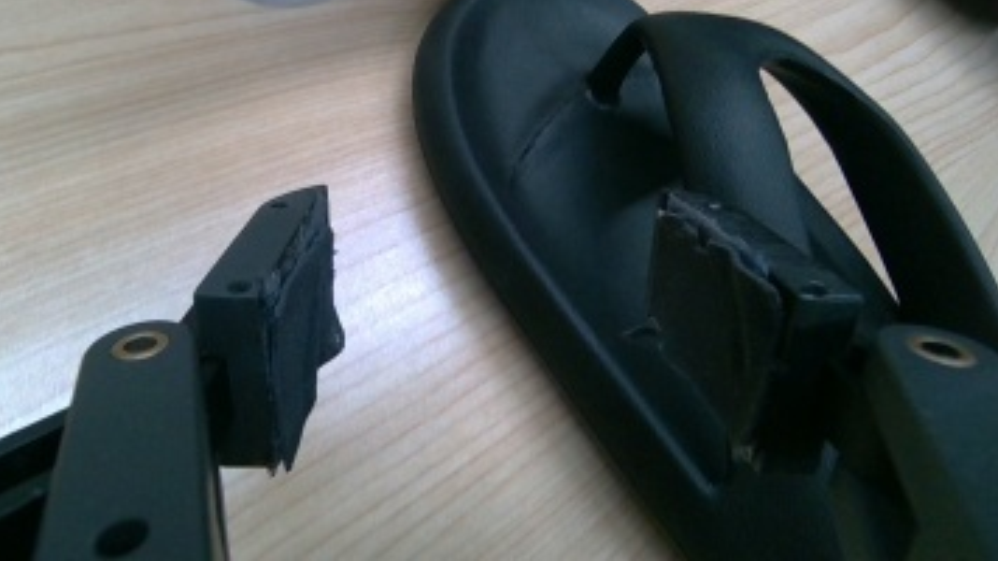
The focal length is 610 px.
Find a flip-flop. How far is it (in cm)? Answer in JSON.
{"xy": [587, 113], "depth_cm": 19.7}
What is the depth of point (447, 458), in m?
0.153
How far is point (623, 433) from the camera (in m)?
0.148
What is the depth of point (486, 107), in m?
0.183
